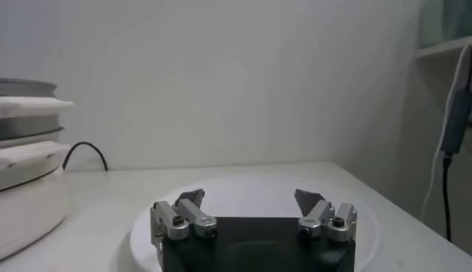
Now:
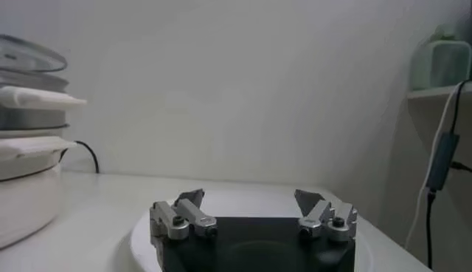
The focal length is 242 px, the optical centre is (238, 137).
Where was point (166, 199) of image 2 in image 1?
[172, 190]
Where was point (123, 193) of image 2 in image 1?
[130, 187]
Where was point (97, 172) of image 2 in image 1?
[105, 169]
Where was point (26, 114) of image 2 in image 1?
[15, 123]
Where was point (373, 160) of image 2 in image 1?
[383, 128]
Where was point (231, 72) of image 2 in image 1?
[224, 53]
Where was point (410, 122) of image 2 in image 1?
[421, 83]
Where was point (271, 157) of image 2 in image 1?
[275, 136]
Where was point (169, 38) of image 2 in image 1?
[156, 25]
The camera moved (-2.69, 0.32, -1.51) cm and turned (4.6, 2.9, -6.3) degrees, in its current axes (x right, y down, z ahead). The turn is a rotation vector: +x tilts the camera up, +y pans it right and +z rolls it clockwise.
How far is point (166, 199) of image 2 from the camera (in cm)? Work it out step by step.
Same point in image 1: (172, 190)
Lens distortion: small
Without the rotation = (172, 190) rotated by (-4.6, -2.9, 6.3) degrees = (150, 203)
Parallax in x = 150 - 166 = -16 px
Pixels from centre = 150 - 238 = -88 px
Depth = (focal length * move right - pixels from centre * move ahead) / parallax = (242 * (-2.69) - (-88) * (-1.51)) / (-16) = (-650.98 - 132.88) / (-16) = -783.86 / (-16) = 49.0 cm
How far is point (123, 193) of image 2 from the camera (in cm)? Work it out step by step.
Same point in image 1: (130, 187)
Lens distortion: small
Without the rotation = (130, 187) rotated by (-4.6, -2.9, 6.3) degrees = (107, 196)
Parallax in x = 107 - 123 = -16 px
Pixels from centre = 107 - 238 = -131 px
Depth = (focal length * move right - pixels from centre * move ahead) / parallax = (242 * (-2.69) - (-131) * (-1.51)) / (-16) = (-650.98 - 197.81) / (-16) = -848.79 / (-16) = 53.0 cm
